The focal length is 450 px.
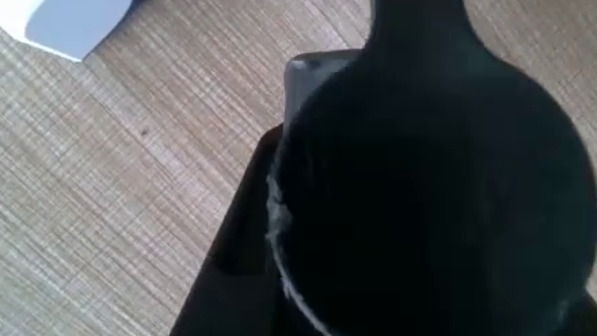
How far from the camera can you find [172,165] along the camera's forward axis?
0.597 feet

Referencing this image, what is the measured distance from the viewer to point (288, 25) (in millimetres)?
179

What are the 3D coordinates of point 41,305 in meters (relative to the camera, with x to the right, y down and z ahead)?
(-0.103, 0.056, 0.185)

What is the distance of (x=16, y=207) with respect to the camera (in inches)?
6.97

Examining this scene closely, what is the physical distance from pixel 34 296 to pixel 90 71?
9.3cm

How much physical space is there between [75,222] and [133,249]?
0.025 metres

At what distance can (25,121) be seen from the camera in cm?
17.2

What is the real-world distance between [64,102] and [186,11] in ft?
0.190

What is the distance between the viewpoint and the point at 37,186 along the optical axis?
0.176 metres

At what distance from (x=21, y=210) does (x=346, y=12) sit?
151 millimetres

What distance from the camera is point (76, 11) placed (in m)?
0.163

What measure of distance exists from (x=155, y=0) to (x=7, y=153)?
81 mm

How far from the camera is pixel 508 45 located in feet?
0.628

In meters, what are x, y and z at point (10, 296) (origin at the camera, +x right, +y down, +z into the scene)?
(-0.114, 0.051, 0.182)

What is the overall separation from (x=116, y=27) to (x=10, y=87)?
0.146 feet

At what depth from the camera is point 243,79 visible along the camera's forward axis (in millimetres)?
180

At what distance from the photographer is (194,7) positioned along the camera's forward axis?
173 mm

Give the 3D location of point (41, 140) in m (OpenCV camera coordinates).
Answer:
(-0.098, -0.011, 0.174)
